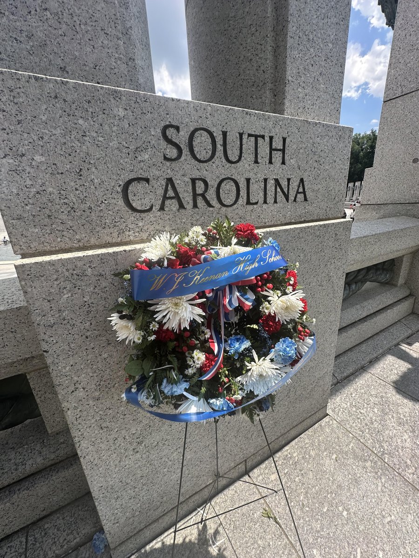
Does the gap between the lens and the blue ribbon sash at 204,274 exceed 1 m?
No.
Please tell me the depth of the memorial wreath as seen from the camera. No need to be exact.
0.88 m.
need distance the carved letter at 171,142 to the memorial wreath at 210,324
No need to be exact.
0.59 m.
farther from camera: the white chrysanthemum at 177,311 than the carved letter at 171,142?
No.
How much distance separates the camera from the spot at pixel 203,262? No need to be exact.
0.81 m.
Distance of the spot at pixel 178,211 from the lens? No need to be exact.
0.97 m.
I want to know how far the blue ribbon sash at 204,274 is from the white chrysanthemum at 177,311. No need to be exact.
0.13 m.
